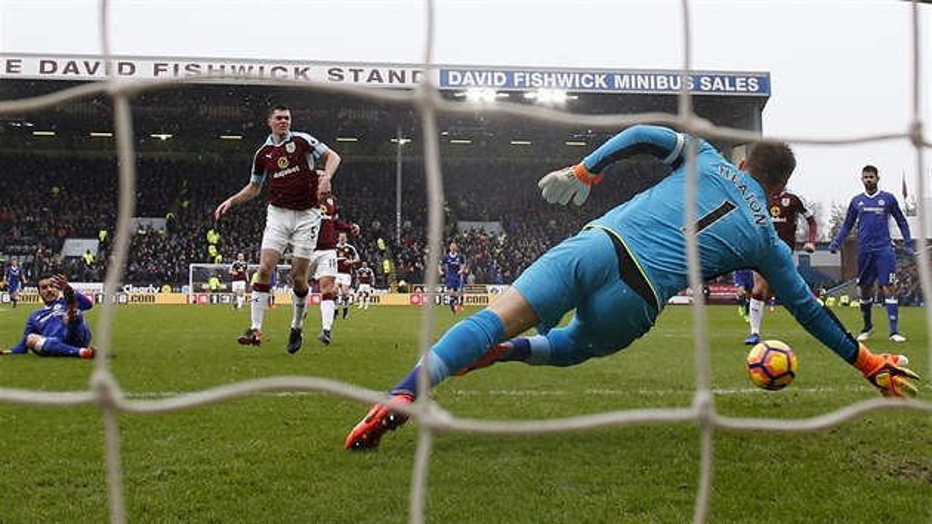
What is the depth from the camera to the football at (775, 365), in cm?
333.0
